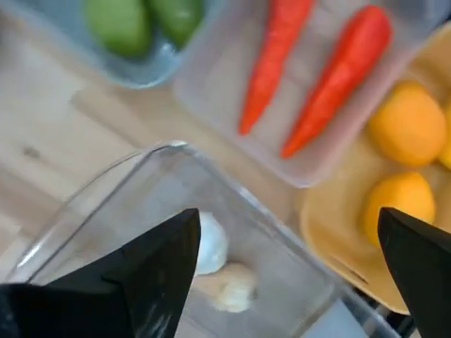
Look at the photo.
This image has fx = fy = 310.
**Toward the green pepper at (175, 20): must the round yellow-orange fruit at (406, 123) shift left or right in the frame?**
left

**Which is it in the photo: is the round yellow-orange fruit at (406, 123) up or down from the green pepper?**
down

